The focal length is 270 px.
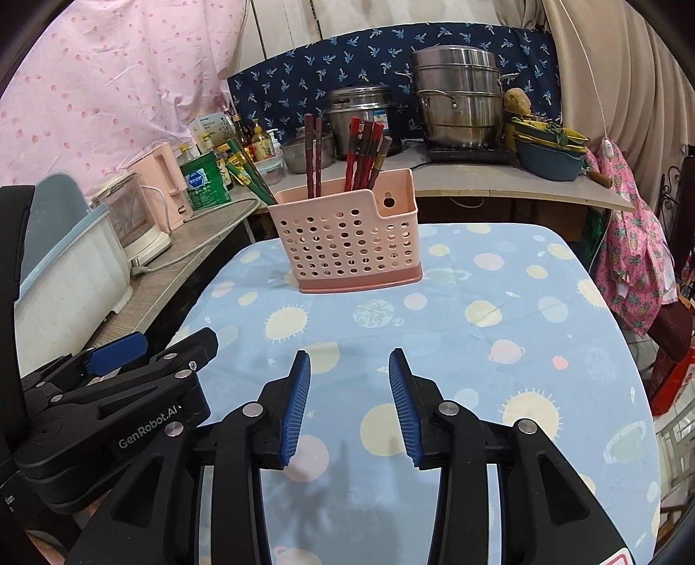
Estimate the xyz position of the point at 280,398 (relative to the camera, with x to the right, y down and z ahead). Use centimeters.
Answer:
(-2.3, 3.5, 8.3)

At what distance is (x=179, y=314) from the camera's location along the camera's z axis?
1.489ft

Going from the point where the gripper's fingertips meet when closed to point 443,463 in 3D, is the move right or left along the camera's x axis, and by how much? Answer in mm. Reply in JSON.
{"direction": "right", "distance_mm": 26}

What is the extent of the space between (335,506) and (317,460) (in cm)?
4.9

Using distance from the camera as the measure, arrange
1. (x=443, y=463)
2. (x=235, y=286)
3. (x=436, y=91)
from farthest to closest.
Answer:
(x=436, y=91), (x=235, y=286), (x=443, y=463)

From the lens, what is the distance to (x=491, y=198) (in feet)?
2.012

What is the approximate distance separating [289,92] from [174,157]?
68.5 cm

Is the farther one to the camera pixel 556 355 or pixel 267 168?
pixel 267 168

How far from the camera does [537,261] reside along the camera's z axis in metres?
0.350

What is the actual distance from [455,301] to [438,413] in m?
0.279

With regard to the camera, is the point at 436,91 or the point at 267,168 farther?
the point at 267,168

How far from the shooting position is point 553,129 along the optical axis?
17.10 inches

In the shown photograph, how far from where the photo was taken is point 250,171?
0.297m

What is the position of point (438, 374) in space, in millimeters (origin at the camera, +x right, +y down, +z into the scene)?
(91, 84, 256)

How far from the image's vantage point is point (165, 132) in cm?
66.9

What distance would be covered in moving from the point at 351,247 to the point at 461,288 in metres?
0.159

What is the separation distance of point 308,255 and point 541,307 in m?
0.322

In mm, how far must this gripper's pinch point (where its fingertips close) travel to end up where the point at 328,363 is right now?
175

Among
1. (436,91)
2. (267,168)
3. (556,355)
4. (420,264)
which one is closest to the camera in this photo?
(556,355)

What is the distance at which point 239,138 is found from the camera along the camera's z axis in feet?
3.070

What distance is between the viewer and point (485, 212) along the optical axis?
0.644 m

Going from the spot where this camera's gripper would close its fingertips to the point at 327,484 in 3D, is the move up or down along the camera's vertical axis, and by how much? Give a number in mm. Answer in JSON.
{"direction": "down", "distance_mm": 133}

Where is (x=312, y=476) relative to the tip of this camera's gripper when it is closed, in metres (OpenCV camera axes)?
(-0.035, 0.130, 0.072)

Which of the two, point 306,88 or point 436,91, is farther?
point 306,88

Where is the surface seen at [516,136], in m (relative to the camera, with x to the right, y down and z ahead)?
(0.475, -0.444, 0.561)

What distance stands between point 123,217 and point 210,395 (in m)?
0.644

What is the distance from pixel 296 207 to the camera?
31.2 centimetres
